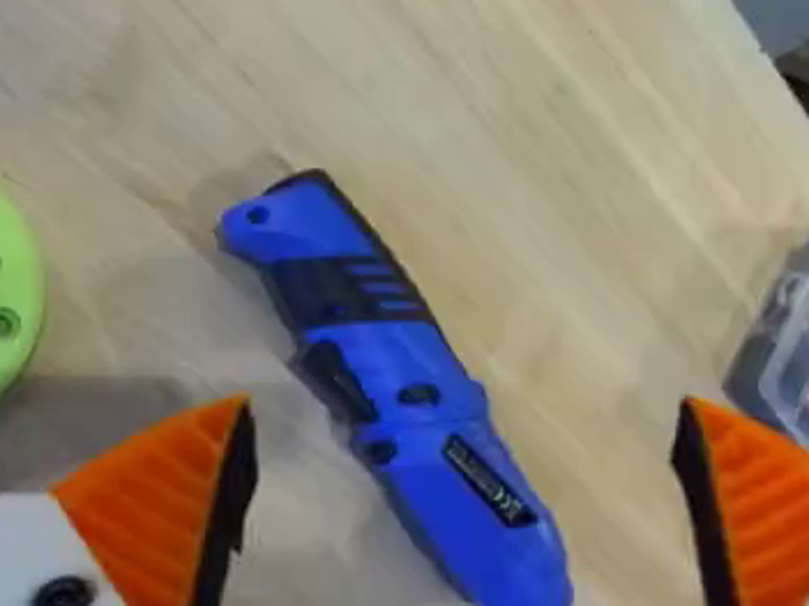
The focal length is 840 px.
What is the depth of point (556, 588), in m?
0.333
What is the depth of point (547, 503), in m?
0.388
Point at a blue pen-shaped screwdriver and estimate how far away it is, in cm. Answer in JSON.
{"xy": [397, 406], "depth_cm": 30.0}
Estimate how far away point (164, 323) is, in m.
0.293
